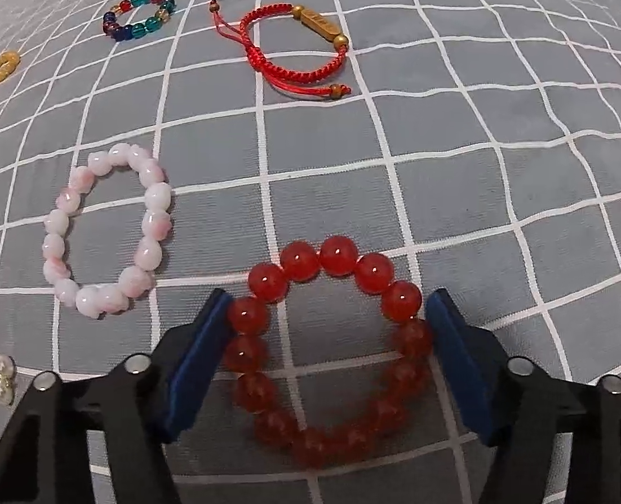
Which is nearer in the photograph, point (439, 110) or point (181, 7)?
point (439, 110)

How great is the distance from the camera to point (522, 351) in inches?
4.02

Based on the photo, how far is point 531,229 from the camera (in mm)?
117

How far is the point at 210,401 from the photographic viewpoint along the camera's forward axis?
10.5 cm

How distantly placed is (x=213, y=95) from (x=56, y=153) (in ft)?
0.306

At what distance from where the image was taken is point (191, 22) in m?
0.172

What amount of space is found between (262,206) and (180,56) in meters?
0.109

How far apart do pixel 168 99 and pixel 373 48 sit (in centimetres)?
10.7

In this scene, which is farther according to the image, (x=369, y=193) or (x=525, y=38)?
(x=525, y=38)

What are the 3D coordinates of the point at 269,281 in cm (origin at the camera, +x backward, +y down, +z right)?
(-11.5, 1.0, -1.4)

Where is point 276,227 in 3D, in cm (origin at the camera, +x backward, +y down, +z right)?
(-12.5, -0.9, -1.2)

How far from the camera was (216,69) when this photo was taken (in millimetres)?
154

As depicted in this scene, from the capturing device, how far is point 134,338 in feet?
0.371

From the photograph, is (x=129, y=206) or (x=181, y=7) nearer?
(x=129, y=206)

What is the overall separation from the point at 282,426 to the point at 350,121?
0.393 feet

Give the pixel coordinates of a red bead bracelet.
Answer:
(325, 349)

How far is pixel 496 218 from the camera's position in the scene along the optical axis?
12.0 centimetres

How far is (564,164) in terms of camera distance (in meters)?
0.123

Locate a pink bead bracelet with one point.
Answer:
[108,231]
